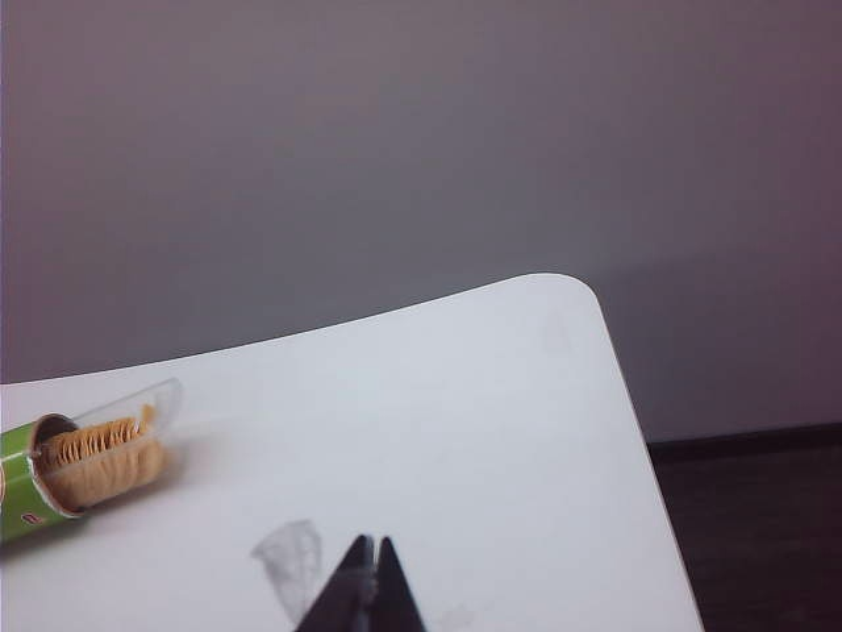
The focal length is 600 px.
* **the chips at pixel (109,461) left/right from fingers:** 189 mm left.
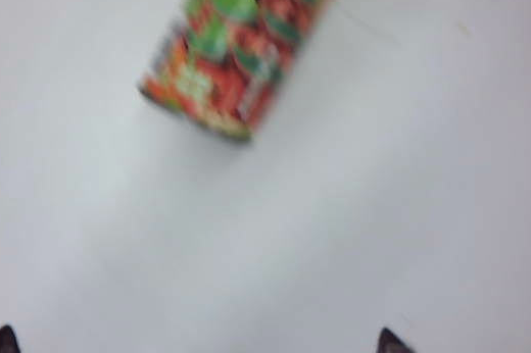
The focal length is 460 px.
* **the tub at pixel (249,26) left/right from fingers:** 13 mm right.
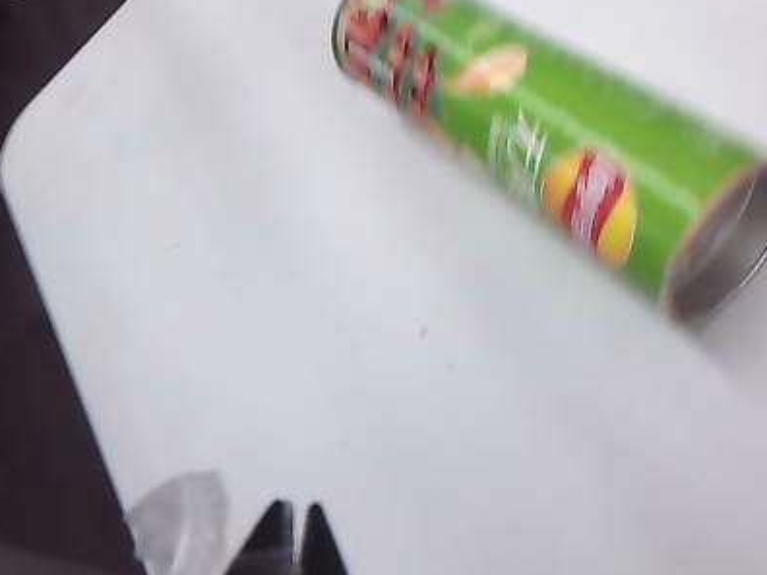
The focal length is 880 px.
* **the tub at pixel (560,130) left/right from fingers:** 73 mm right.
